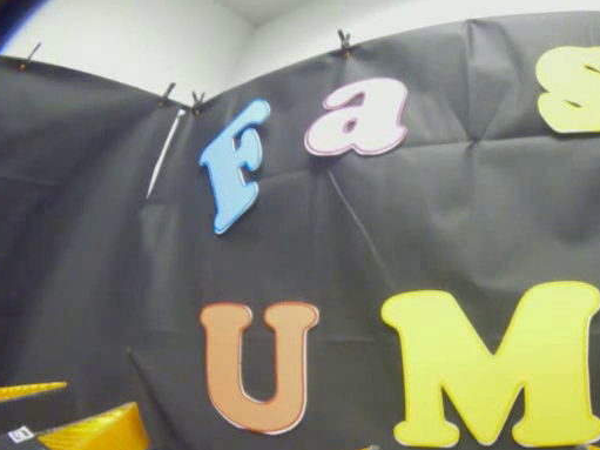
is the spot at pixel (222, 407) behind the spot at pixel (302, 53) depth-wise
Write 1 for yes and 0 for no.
0
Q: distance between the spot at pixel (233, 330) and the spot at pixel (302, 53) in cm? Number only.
88.3
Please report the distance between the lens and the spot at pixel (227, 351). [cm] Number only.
74.6
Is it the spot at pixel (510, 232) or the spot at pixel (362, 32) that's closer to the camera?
spot at pixel (510, 232)
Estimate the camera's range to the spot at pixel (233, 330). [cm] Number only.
75.7
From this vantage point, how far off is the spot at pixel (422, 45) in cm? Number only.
75.0
